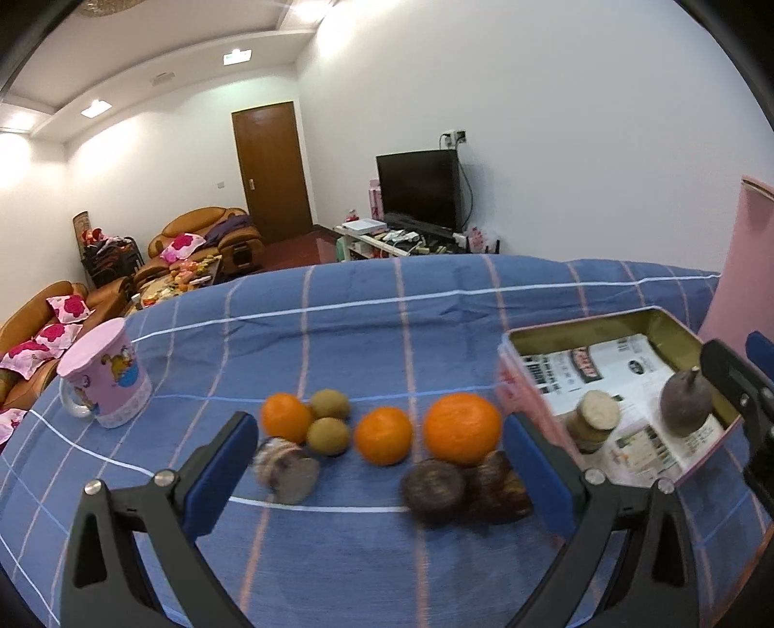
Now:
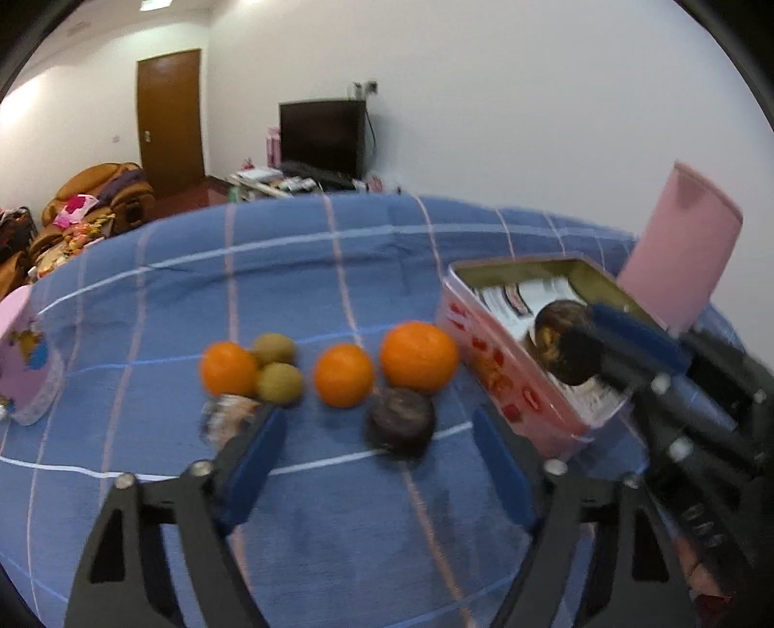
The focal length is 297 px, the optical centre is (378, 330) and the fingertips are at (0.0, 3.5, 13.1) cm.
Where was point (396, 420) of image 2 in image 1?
[425, 490]
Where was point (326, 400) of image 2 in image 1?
[365, 455]
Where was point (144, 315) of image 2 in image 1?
[226, 359]
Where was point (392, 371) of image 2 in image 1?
[431, 441]
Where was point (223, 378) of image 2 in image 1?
[278, 423]
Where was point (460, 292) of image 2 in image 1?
[511, 362]
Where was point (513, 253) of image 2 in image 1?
[586, 311]
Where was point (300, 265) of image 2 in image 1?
[366, 327]
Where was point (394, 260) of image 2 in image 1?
[458, 324]
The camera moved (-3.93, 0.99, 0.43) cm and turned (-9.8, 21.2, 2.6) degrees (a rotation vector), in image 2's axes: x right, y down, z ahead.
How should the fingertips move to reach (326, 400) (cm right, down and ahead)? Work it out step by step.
Same point in image 1: (365, 455)
Lens distortion: small
Without the rotation = (365, 455) rotated by (9.8, -21.2, -2.6) degrees = (257, 409)
Parallax in x = 257 - 326 = -69 px
Pixels from centre = 257 - 378 = -121 px
Depth = (focal length * move right - pixels from centre * move ahead) / parallax = (297 * (-3.93) - (-121) * 0.43) / (-69) = (-1167.21 - (-52.03)) / (-69) = -1115.18 / (-69) = 16.2 cm
Right of the camera = (x - centre x) * depth / focal length = (326 - 378) * 16.2 / 297 = -2.8 cm
Down from the camera = (y - centre y) * depth / focal length = (400 - 330) * 16.2 / 297 = 3.8 cm
From the fingertips = (right, down, depth) - fingertips = (-2.8, 3.8, 16.2) - (0.0, 3.5, 13.1) = (-2.8, 0.3, 3.1) cm
Would the fingertips close on that exact spot? no
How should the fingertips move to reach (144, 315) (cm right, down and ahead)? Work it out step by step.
Same point in image 1: (226, 359)
Lens distortion: too large to triangulate
Depth ≈ 19.5 cm
Right of the camera ≈ -19.8 cm
Down from the camera ≈ -1.3 cm
From the fingertips = (right, down, depth) - fingertips = (-19.8, -1.3, 19.5) - (0.0, 3.5, 13.1) = (-19.8, -4.8, 6.4) cm
Would the fingertips close on that exact spot? no
